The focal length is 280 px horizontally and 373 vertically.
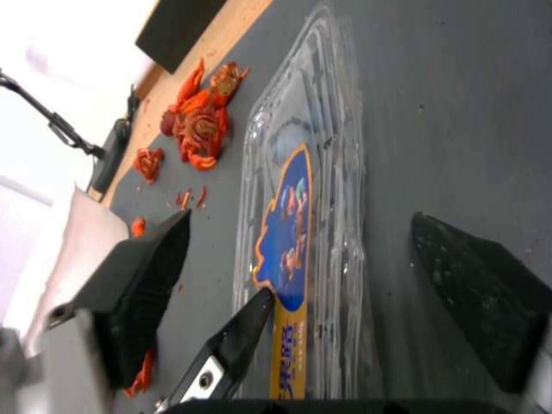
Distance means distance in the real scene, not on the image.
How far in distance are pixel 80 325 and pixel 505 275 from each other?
0.11 meters

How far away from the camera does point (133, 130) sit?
0.65 metres

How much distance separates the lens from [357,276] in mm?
151

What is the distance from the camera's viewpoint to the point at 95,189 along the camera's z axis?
677mm

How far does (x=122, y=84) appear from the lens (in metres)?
0.73

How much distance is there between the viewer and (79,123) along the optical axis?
2.735ft

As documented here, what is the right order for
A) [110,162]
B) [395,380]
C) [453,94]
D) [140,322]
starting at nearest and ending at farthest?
[140,322]
[395,380]
[453,94]
[110,162]

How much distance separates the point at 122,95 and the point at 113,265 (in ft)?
2.65

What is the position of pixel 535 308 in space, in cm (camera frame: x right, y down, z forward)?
(6.3, 1.8, 6.8)

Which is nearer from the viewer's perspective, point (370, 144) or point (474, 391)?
point (474, 391)

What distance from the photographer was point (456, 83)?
15.0cm

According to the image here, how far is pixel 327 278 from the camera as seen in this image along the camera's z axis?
151 mm

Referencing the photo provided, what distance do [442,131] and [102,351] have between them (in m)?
0.16

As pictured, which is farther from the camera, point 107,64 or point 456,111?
point 107,64

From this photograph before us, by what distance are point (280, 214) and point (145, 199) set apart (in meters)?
0.33

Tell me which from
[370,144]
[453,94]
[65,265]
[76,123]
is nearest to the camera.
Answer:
[453,94]

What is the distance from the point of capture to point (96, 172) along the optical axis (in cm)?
70.3

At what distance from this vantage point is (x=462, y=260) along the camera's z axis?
9.0cm

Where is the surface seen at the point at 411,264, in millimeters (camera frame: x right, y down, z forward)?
(67, 21, 138)

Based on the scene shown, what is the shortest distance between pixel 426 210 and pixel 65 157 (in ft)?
3.69

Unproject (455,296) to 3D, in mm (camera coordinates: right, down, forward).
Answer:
(61, 23, 95)

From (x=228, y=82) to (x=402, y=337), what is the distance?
0.885ft

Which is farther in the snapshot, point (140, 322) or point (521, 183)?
point (521, 183)
